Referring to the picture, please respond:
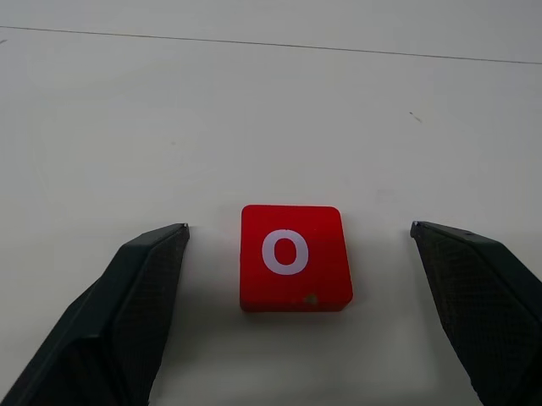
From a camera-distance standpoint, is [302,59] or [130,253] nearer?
[130,253]

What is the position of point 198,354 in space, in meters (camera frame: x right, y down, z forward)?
(-0.018, 0.041, 0.089)

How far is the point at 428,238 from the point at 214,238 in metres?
0.064

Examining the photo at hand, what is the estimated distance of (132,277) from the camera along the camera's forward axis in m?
0.065

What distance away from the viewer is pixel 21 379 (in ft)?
0.178

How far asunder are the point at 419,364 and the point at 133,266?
0.268 ft

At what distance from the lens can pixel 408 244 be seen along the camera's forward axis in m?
0.114

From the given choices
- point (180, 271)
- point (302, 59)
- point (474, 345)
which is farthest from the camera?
point (302, 59)

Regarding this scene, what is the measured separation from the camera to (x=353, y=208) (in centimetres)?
12.0

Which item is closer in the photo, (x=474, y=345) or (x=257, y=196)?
(x=474, y=345)

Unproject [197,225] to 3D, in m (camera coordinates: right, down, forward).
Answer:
(-0.023, 0.007, 0.110)

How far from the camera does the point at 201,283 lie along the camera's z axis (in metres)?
0.101

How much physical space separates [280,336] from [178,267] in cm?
3.5

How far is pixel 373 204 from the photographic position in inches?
4.76

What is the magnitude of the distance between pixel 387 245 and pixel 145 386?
82 millimetres

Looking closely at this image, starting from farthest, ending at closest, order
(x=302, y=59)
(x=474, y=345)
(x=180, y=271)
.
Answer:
(x=302, y=59) > (x=180, y=271) > (x=474, y=345)

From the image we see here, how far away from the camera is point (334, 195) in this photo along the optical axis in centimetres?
12.2

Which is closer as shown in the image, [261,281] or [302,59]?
[261,281]

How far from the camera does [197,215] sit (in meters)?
0.111

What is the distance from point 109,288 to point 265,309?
4.4 centimetres

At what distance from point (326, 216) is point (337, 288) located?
0.074 feet

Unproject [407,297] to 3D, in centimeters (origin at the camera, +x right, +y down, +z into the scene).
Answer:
(4.4, 2.9, 10.3)

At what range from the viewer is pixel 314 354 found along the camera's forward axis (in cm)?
9.3
